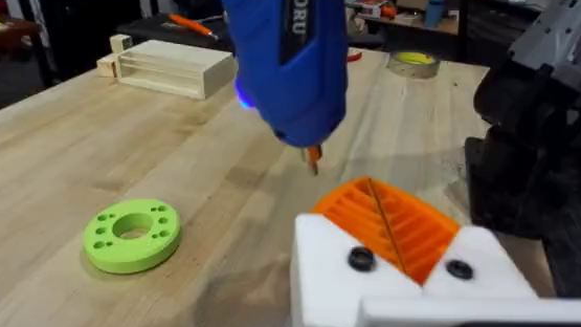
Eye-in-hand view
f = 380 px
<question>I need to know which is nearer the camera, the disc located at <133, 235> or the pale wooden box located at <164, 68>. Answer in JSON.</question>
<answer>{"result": "disc"}</answer>
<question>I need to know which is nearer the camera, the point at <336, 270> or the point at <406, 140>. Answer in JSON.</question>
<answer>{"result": "point at <336, 270>"}</answer>
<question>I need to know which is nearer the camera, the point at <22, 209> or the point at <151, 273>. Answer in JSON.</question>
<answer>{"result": "point at <151, 273>"}</answer>
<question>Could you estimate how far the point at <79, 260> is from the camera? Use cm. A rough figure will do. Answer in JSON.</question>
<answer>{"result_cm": 35}</answer>
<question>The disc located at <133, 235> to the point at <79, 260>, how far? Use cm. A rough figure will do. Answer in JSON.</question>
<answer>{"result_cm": 5}</answer>
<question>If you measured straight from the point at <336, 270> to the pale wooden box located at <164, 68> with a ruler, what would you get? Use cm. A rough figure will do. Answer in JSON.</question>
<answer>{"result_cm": 64}</answer>
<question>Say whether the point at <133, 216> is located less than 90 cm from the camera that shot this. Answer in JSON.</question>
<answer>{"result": true}</answer>
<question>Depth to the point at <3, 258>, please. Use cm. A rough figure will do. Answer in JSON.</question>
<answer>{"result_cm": 35}</answer>
